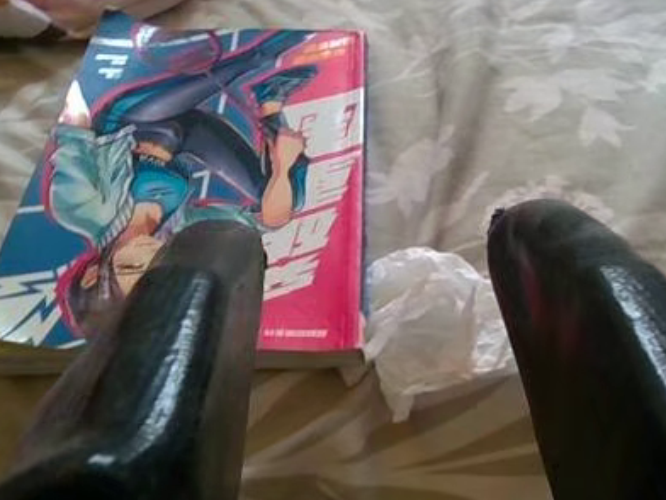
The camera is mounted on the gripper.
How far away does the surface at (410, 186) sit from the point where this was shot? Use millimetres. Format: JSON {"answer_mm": 313}
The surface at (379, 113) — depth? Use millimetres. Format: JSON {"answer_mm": 348}
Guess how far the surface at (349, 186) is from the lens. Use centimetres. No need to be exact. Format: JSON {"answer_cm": 30}
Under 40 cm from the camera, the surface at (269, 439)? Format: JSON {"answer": true}
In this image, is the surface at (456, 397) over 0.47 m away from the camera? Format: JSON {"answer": false}
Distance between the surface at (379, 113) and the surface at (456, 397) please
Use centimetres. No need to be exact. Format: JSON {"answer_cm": 16}
